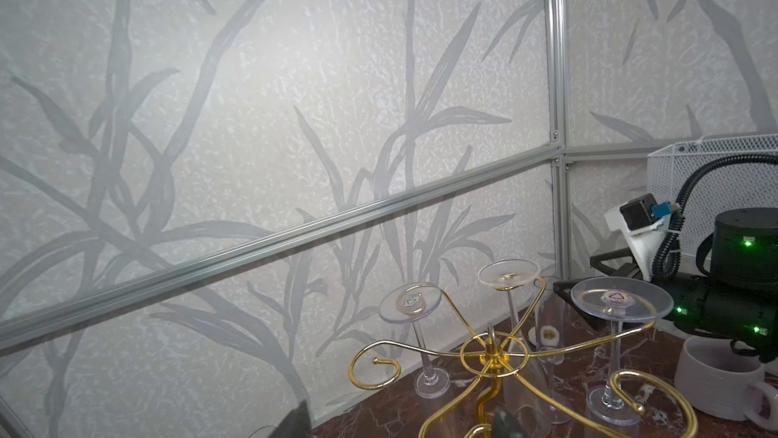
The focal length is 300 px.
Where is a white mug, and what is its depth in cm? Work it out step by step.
Location: (720, 382)
Opposite edges: (725, 419), (741, 355)
Span in pixels = sqrt((741 - 725)**2 + (419 - 355)**2) = 66 px
Real span ~ 10.0 cm
Depth = focal length * real span / span in pixels = 300 * 10.0 / 66 = 45.5 cm
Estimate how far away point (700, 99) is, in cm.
55.8
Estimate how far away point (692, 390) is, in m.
0.501
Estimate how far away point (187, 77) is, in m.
0.473
